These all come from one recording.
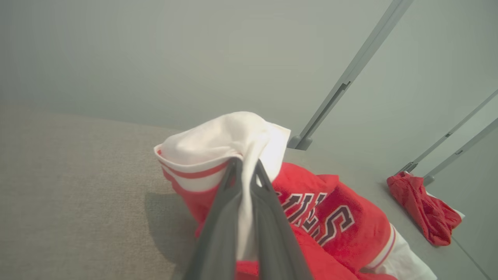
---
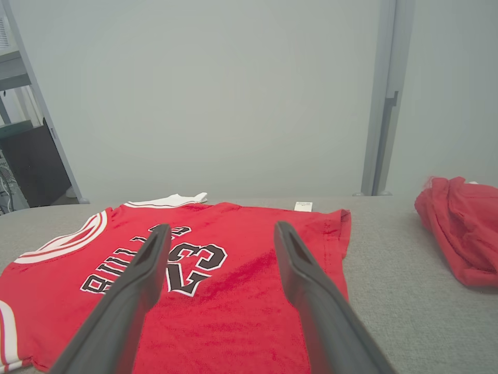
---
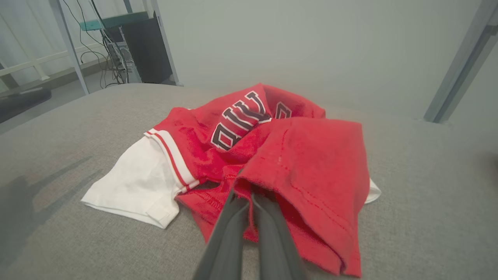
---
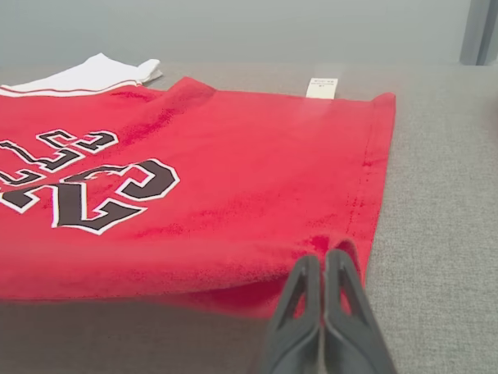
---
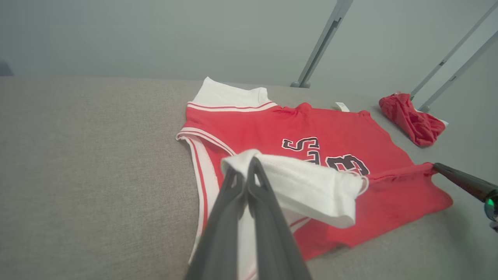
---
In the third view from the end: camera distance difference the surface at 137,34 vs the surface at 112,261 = 113.0 cm
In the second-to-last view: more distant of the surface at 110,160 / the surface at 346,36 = the surface at 346,36
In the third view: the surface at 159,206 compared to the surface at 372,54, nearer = the surface at 159,206
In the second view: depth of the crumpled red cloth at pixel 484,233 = 26.2 cm
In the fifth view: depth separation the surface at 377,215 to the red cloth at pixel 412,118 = 20.6 cm
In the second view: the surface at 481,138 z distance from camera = 66.8 cm
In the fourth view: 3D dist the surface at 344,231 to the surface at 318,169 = 6.3 cm
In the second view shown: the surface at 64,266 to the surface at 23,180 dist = 139.6 cm
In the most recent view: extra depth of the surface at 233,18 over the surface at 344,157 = 26.1 cm
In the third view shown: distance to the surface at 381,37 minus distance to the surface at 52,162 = 21.9 cm
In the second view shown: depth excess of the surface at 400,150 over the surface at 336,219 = 34.9 cm
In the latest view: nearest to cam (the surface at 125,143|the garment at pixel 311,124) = the surface at 125,143
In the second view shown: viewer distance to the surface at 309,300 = 7.3 cm
